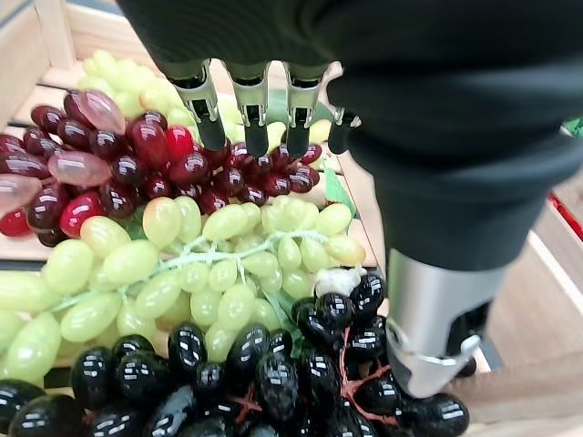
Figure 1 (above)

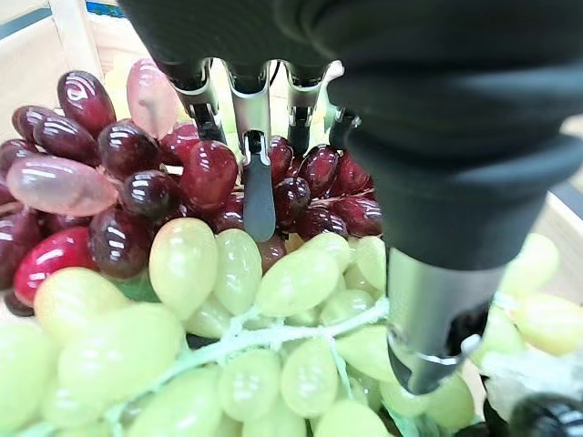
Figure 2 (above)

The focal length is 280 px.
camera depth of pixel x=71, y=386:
8.8 centimetres.
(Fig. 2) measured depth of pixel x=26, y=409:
9.2 centimetres.
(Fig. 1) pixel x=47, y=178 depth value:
18.8 centimetres.
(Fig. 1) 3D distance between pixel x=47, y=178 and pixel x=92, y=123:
4.7 centimetres.
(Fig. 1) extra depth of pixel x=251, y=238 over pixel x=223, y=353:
4.9 centimetres.
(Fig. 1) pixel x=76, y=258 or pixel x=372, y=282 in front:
Pixel x=76, y=258.
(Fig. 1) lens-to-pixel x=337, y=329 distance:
15.3 centimetres.
